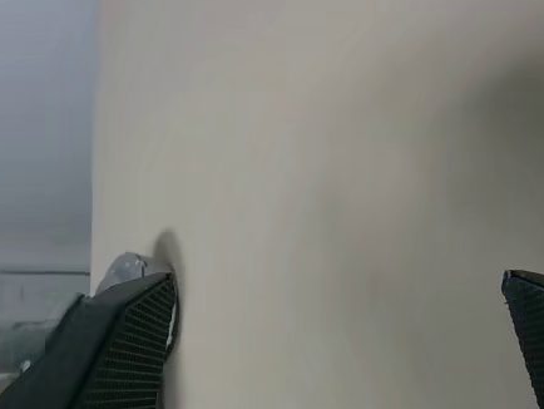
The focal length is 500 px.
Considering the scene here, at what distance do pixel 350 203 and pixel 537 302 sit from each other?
0.090 meters

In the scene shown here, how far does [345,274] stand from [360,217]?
2.1 centimetres

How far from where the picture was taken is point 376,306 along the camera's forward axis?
0.520ft

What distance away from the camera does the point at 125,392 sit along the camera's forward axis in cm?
7.5

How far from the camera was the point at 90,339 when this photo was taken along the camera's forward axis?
6.5cm

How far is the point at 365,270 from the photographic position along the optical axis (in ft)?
0.542

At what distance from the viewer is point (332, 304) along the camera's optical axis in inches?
7.01

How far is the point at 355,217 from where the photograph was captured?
0.560 ft

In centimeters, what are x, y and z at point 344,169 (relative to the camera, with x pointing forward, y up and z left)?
(17.8, 1.2, -2.6)

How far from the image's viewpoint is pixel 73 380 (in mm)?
59

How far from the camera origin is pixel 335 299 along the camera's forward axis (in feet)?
0.582

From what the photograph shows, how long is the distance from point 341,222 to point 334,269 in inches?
0.68

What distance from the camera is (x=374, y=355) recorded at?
0.516 feet

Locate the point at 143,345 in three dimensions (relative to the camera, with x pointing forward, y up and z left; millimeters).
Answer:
(83, -24, 22)

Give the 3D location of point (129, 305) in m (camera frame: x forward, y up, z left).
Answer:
(0.074, -0.015, 0.021)
